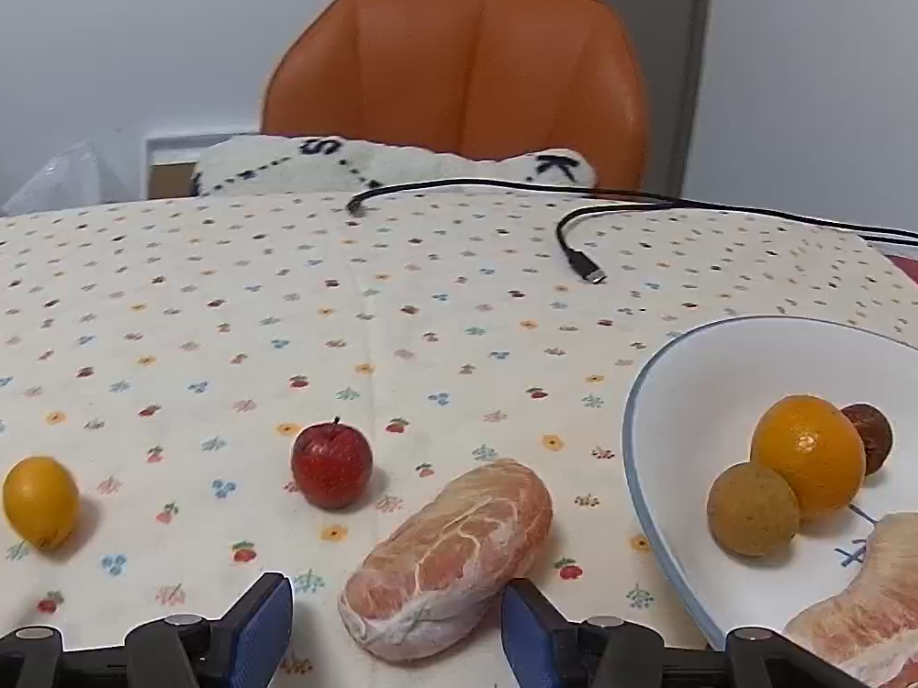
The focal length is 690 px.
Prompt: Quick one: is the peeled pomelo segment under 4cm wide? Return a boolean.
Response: true

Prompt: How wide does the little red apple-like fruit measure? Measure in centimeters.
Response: 2.4cm

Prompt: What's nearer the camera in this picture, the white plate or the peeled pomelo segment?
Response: the peeled pomelo segment

